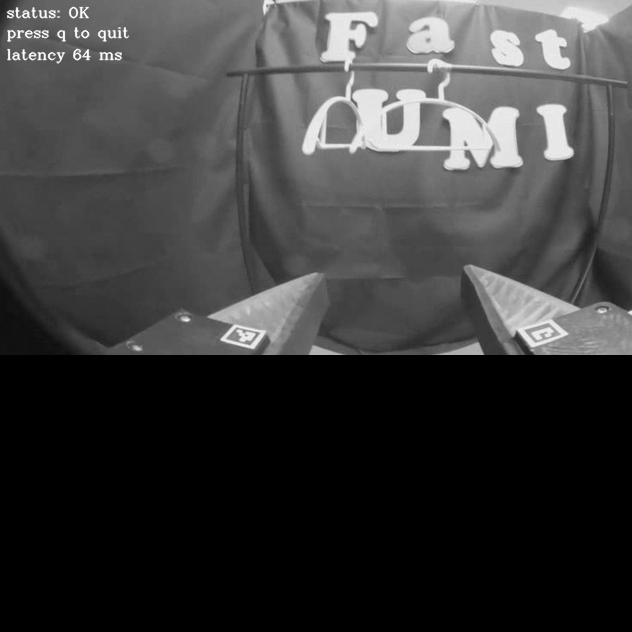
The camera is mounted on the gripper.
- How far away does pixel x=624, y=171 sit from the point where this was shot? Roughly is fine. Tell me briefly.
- Along the camera's viewing axis, pixel x=624, y=171 is 0.59 m out.
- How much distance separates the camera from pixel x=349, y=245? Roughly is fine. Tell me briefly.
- Looking through the camera, pixel x=349, y=245 is about 1.10 m away.
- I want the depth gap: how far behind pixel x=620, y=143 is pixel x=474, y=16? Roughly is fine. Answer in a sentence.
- The difference in camera distance, pixel x=474, y=16 minus pixel x=620, y=143, is 0.32 m.
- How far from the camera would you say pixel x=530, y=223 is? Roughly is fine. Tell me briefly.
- The picture puts pixel x=530, y=223 at a depth of 0.83 m.
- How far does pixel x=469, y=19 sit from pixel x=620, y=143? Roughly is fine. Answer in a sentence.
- A string stretched from pixel x=620, y=143 to pixel x=469, y=19 would measure 0.99 m.
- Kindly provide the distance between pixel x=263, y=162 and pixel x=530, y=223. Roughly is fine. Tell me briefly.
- Between pixel x=263, y=162 and pixel x=530, y=223, the distance is 1.17 m.
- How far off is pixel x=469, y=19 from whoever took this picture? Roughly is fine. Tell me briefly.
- The range from the camera to pixel x=469, y=19 is 0.94 m.
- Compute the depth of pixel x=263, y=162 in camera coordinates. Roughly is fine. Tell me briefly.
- The distance from the camera to pixel x=263, y=162 is 1.23 m.
